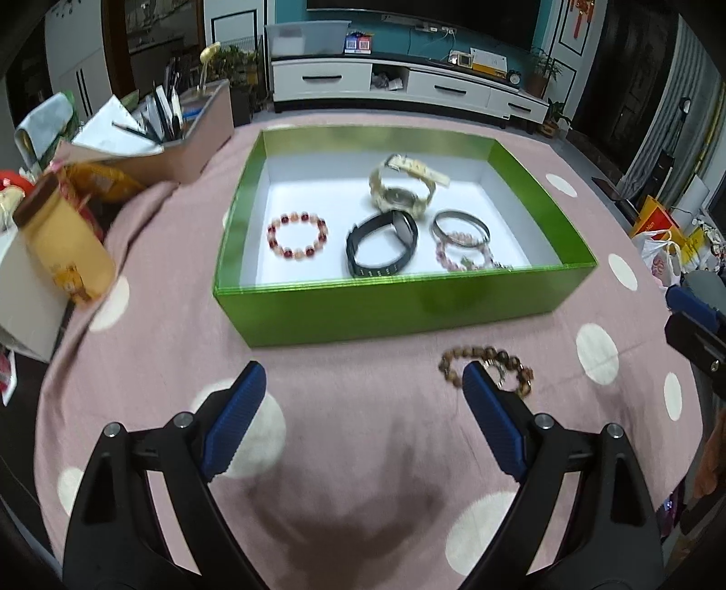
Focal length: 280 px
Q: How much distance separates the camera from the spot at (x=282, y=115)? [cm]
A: Maybe 145.7 cm.
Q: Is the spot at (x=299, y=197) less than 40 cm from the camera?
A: Yes
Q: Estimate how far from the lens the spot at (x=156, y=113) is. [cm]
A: 24.5 cm from the camera.
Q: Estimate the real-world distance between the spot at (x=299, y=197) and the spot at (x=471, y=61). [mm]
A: Roughly 2125 mm.
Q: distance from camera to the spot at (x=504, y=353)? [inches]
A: 7.7 in or so.
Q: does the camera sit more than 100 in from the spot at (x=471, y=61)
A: No
